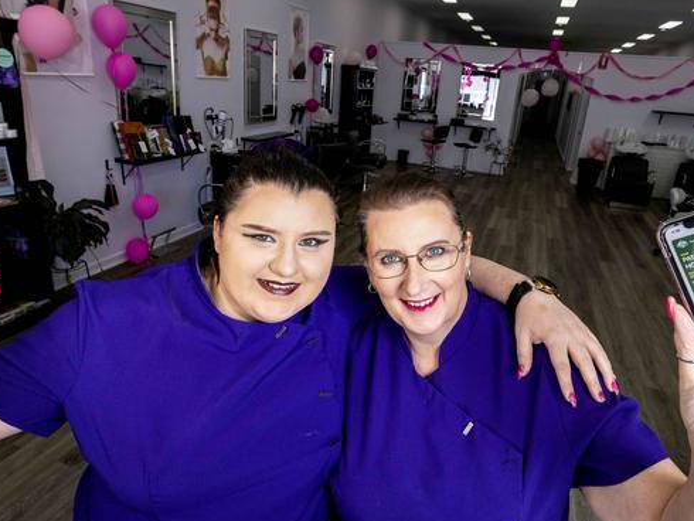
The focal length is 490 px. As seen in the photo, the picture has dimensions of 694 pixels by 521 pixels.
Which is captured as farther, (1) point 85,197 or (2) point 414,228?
(1) point 85,197

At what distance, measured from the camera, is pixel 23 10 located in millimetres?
3304

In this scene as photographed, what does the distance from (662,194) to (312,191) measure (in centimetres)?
1079

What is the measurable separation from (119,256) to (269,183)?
419 cm

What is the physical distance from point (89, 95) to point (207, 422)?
4.03 m

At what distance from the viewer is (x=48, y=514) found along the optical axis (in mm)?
2027

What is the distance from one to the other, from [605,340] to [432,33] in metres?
15.1

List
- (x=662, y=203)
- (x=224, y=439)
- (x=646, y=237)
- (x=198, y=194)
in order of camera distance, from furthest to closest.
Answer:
1. (x=662, y=203)
2. (x=646, y=237)
3. (x=198, y=194)
4. (x=224, y=439)

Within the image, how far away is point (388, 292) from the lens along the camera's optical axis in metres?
1.13

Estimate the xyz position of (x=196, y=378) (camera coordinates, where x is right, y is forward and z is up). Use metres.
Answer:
(-0.31, 0.98, -0.24)

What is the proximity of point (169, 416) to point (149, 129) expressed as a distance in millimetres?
4320

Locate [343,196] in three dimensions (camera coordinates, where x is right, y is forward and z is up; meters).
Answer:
(-0.08, 8.00, 1.05)

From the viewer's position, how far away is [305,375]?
1076mm

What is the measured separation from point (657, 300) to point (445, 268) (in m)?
4.74

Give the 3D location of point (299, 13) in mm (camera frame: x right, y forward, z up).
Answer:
(-754, 7577, 3838)

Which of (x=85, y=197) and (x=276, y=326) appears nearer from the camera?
(x=276, y=326)

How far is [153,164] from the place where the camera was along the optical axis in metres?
4.96

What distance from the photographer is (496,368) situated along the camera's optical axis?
1.07 metres

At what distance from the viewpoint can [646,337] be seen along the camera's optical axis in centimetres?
416

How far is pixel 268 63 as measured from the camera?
6898mm

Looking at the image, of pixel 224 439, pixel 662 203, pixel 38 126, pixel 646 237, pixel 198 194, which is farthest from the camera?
pixel 662 203

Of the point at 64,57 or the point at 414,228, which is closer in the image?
the point at 414,228

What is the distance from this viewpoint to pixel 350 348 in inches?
47.6
